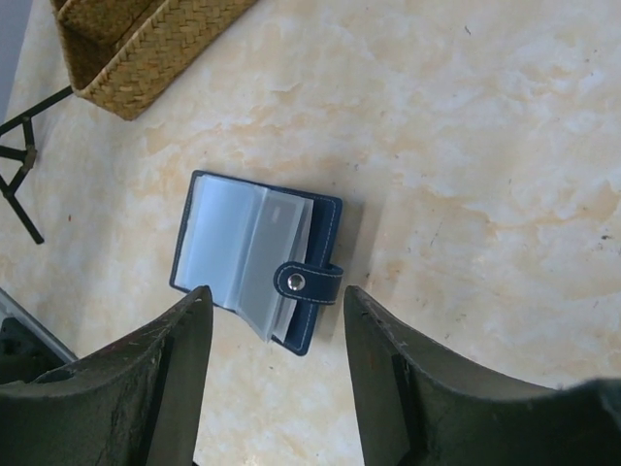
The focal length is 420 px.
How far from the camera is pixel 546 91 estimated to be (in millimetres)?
236

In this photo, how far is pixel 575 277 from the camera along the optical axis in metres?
0.222

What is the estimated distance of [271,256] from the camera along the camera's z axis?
29.5 centimetres

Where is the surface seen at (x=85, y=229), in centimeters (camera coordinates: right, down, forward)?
(-24.3, -0.4, 44.0)

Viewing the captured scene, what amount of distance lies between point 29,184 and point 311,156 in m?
0.409

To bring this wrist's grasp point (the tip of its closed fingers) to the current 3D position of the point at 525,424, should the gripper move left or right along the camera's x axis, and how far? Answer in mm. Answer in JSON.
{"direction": "right", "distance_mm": 34}

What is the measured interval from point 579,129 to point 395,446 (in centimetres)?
21.4

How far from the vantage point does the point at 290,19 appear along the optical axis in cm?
32.7

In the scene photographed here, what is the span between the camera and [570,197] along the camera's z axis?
0.743ft

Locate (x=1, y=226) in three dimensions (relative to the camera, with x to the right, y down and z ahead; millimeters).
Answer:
(-416, -8, 539)

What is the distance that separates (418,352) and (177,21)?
0.330m

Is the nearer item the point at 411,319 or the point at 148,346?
the point at 148,346

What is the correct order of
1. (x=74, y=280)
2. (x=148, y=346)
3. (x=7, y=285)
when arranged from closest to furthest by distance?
1. (x=148, y=346)
2. (x=74, y=280)
3. (x=7, y=285)

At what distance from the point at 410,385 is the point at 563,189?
200 millimetres

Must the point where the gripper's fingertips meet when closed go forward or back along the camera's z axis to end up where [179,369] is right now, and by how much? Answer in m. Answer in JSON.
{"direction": "back", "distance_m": 0.051}

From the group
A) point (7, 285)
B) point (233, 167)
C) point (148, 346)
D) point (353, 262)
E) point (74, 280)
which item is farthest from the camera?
point (7, 285)

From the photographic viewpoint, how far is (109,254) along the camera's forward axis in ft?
1.367

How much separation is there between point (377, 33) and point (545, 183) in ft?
0.485

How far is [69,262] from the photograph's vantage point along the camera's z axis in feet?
1.479

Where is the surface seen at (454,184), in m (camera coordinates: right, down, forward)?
(0.086, -0.029, 0.256)

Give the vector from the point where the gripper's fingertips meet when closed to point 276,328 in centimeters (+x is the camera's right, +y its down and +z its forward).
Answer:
(-1.2, 4.2, 13.1)

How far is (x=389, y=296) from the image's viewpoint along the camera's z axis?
0.885 ft

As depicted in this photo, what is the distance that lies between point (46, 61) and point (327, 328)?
501 mm

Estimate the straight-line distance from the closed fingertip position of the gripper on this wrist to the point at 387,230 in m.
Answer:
0.142

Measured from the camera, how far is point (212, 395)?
0.335 metres

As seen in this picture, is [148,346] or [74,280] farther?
[74,280]
